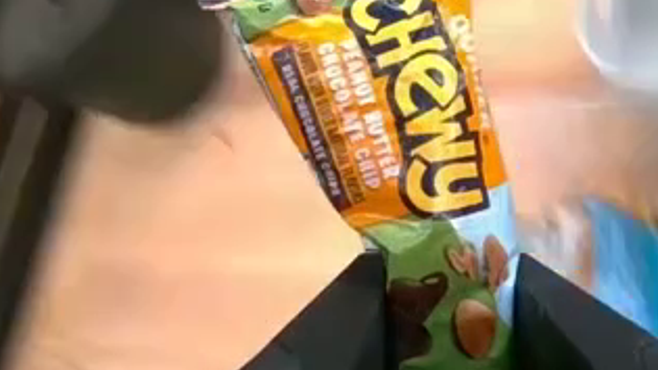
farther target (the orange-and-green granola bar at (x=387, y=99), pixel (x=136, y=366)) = Pixel (x=136, y=366)
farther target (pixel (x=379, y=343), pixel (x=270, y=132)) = Pixel (x=270, y=132)
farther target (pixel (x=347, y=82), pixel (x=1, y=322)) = Pixel (x=1, y=322)
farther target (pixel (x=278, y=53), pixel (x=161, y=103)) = Pixel (x=161, y=103)
